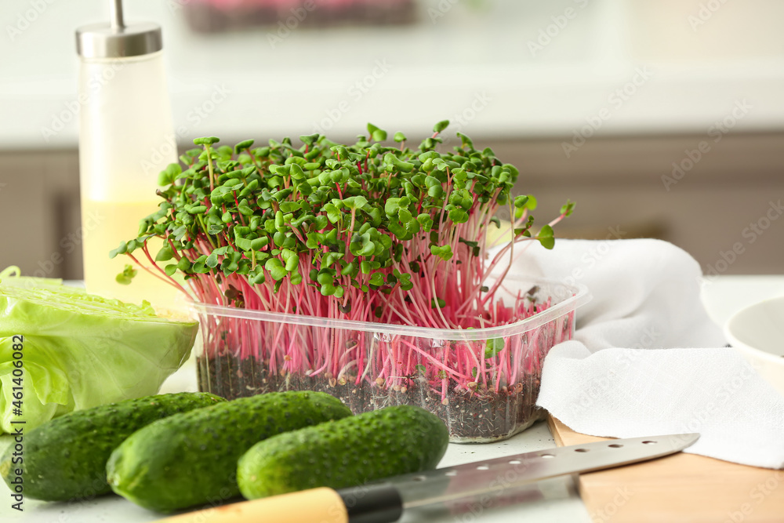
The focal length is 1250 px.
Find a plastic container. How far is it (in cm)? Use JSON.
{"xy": [395, 361], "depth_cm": 54.0}
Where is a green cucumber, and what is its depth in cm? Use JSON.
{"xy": [208, 448], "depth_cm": 46.4}
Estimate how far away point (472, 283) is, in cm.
60.0
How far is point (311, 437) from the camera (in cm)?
46.5
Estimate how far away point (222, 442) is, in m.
0.467
